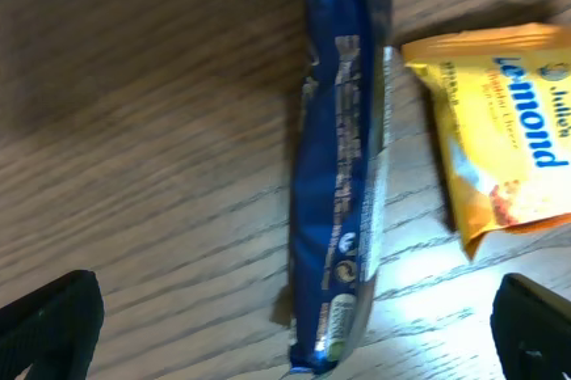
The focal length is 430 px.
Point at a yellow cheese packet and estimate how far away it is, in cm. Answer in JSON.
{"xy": [540, 172], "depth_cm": 13.3}
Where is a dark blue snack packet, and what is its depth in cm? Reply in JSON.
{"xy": [340, 159], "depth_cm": 13.2}
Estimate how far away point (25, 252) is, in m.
0.162
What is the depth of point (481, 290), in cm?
17.0
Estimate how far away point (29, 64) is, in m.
0.148
